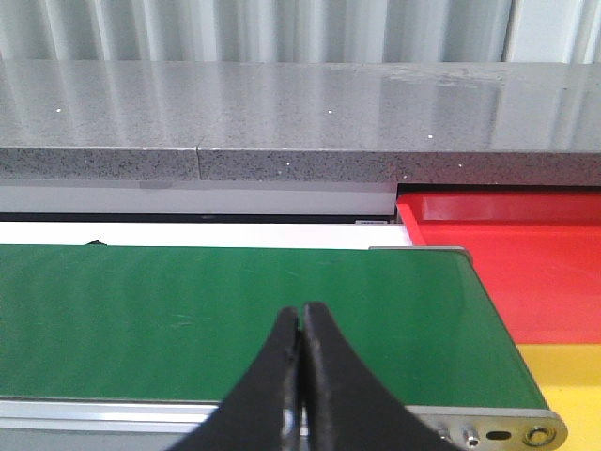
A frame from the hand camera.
The yellow tray at (568, 376) is the target. How far do I shift sideways and vertically to align, in centimetres? Tell me briefly. Just 18.5 centimetres right and 14.9 centimetres down.
Figure out whether the red tray at (507, 263) lies left or right of the hand. Tell me briefly. It's right for the red tray at (507, 263).
What's the camera's distance to the red tray at (507, 263), in centimetres? Tell me briefly. Depth: 46.5 centimetres.
